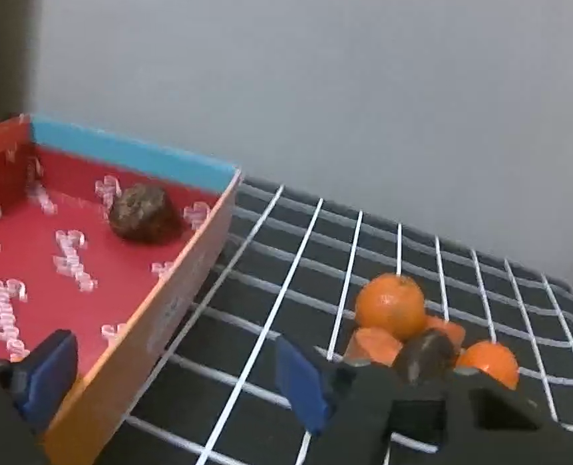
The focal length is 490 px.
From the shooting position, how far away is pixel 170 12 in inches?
18.50

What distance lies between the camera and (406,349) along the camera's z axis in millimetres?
229

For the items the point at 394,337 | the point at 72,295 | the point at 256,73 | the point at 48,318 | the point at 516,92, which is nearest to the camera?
the point at 48,318

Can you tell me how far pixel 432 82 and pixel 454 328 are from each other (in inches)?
9.96

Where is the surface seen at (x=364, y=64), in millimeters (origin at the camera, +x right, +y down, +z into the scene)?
(78, -156, 450)

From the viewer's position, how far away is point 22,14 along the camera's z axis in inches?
19.79

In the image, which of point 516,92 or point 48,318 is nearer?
point 48,318

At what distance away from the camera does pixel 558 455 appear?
62 mm

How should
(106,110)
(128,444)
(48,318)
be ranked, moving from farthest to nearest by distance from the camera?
(106,110)
(48,318)
(128,444)

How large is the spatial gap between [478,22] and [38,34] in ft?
1.605

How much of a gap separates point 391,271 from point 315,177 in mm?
159

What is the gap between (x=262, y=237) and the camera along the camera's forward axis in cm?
36.8

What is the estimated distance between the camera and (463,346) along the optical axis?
305mm

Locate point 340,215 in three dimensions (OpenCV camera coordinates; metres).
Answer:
(0.049, -0.015, 0.444)

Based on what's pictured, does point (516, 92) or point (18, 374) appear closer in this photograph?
point (18, 374)

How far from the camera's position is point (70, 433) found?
12.0 centimetres

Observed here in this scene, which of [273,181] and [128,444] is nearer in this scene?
[128,444]

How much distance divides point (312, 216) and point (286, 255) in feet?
0.266

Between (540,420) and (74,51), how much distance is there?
571 millimetres

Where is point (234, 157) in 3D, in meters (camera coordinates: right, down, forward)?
(-0.053, -0.078, 0.512)

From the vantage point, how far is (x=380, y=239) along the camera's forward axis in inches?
16.53

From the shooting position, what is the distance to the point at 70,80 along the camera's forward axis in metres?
0.523

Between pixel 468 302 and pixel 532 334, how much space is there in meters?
0.058
